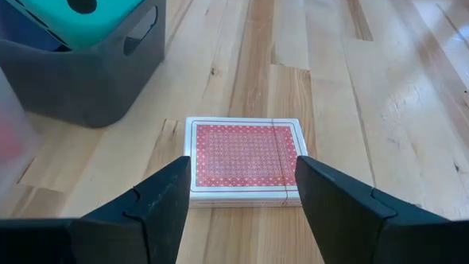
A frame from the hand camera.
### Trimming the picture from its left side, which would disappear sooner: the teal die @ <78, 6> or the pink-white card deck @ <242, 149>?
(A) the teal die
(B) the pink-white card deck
A

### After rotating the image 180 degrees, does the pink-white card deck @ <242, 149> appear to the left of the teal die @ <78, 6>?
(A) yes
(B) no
A

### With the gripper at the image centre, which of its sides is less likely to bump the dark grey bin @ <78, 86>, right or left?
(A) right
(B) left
A

